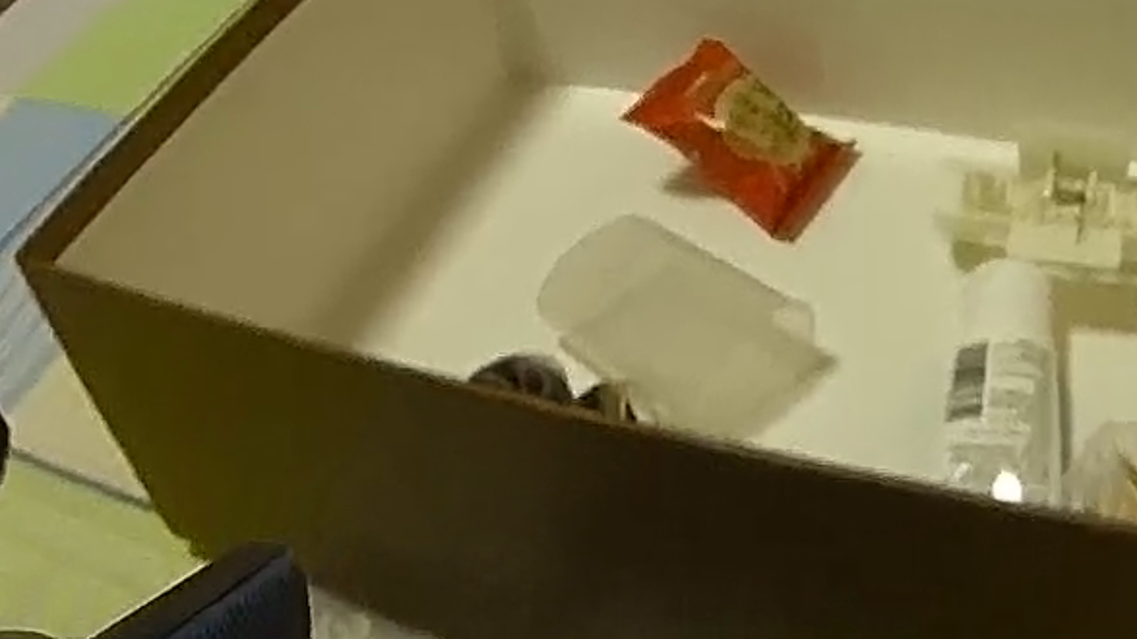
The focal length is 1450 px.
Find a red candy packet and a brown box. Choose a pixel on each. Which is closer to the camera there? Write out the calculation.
Red candy packet: pixel (706, 107), depth: about 49.2 cm
Brown box: pixel (276, 281), depth: about 44.2 cm
Comparison: 44.2 < 49.2
Answer: brown box
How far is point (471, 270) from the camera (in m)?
0.494
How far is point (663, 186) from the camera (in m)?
0.516
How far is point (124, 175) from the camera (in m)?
0.371
